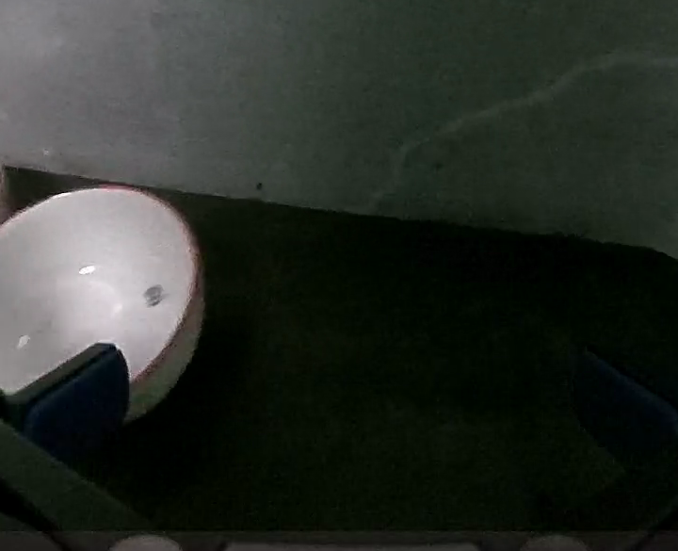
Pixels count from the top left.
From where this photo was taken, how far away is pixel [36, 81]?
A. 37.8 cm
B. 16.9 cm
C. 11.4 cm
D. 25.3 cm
D
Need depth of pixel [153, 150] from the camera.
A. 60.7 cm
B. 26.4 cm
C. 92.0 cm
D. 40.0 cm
B
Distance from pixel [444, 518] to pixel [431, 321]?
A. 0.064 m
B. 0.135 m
A
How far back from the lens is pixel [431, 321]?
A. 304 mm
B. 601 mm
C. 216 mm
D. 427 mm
C
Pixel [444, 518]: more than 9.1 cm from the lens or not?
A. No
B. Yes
B
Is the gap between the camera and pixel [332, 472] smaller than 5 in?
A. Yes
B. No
B
